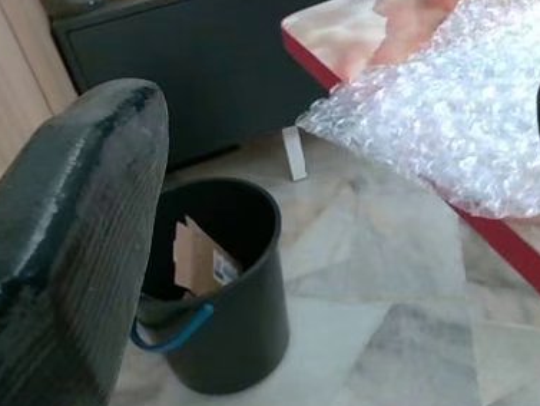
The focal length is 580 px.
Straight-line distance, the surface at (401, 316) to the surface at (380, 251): 0.170 m.
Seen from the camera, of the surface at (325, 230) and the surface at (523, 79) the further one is the surface at (325, 230).
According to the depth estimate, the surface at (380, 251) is 1.206 m from the camera.
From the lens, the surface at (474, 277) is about 1.101 m away.
